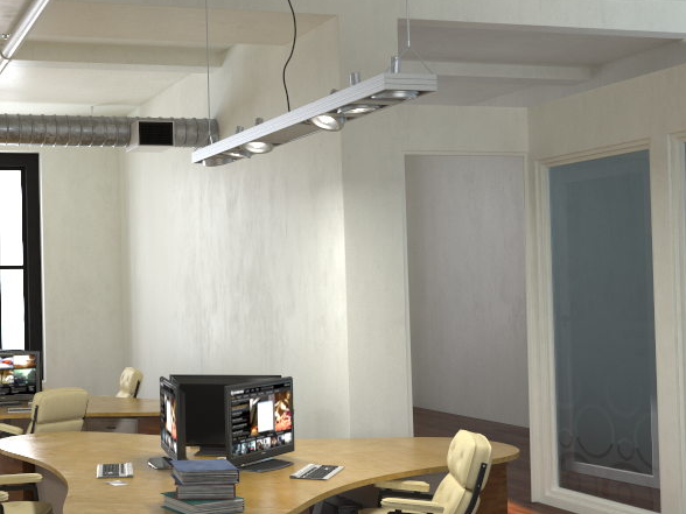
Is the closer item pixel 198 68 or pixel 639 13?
pixel 639 13

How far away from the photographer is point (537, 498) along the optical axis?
9.47 metres

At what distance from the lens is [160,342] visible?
43.3 feet

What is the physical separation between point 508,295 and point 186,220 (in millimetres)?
4806

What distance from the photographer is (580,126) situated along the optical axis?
8.99 metres

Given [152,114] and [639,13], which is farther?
[152,114]

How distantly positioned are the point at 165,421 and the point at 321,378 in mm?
2396

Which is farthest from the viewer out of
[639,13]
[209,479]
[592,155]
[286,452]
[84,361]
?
[84,361]

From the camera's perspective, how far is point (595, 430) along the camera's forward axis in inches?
353

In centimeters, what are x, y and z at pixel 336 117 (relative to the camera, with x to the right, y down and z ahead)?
(-5, -82, 622)

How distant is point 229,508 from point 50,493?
8.72 feet

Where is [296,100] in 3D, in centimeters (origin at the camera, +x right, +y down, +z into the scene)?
(-42, -141, 948)

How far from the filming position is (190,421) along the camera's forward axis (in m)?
7.22

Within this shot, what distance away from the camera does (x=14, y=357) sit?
1027 centimetres

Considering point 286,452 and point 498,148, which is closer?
point 286,452

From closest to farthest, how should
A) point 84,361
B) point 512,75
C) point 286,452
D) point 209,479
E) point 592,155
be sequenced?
1. point 209,479
2. point 286,452
3. point 592,155
4. point 512,75
5. point 84,361

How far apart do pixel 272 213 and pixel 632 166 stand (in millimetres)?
3157

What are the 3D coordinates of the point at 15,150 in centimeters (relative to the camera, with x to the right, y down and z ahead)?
(-460, -153, 1419)

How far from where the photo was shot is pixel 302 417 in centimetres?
944

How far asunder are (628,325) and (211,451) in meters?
3.47

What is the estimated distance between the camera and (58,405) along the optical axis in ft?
29.6

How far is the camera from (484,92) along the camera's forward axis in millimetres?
14523

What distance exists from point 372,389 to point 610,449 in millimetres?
1876
